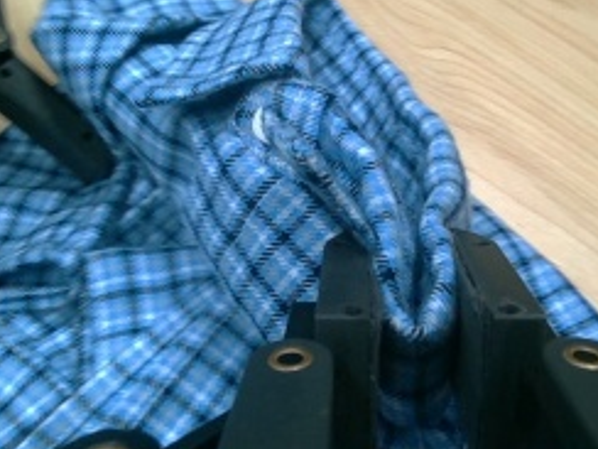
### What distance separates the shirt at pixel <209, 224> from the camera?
0.122 m.

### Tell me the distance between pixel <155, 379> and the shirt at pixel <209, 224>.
0.038 m.

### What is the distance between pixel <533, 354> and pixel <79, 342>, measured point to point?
0.112 m.

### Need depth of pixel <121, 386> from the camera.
0.123 m.

